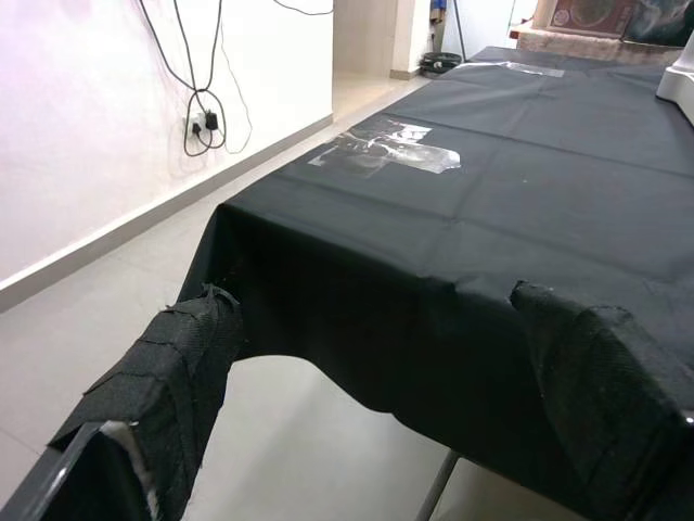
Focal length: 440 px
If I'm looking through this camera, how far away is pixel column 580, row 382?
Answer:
Its depth is about 3.1 in.
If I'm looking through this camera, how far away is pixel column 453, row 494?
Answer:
Its depth is about 32.6 in.
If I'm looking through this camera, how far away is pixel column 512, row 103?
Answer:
Its depth is about 22.4 in.
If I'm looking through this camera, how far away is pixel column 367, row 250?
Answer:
Its depth is about 10.9 in.
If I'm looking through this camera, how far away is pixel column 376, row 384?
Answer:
Its depth is about 11.9 in.
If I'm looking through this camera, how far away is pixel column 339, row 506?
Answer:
Its depth is about 32.0 in.
